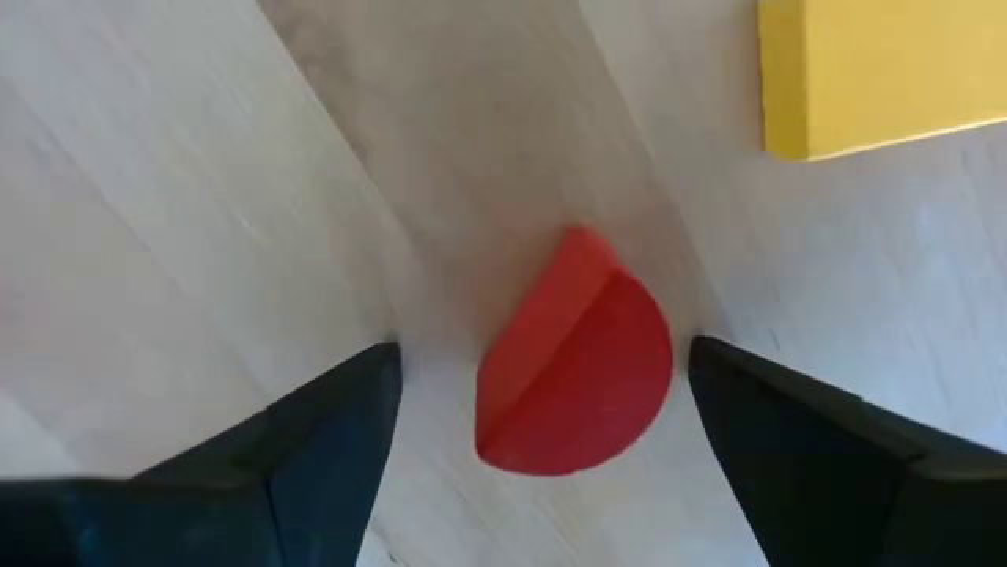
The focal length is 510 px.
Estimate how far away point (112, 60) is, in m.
0.09
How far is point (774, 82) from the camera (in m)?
0.09
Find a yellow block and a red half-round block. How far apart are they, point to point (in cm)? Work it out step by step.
Yellow block: pixel (881, 71), depth ≈ 8.4 cm
Red half-round block: pixel (575, 361), depth ≈ 8.8 cm
Gap in the image plane ≈ 7.0 cm
Depth gap = 8.8 − 8.4 = 0.4 cm
Total distance = √(gap in the image plane² + depth gap²) = √(7.0² + 0.4²) = 7.0 cm
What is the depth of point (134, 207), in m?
0.10
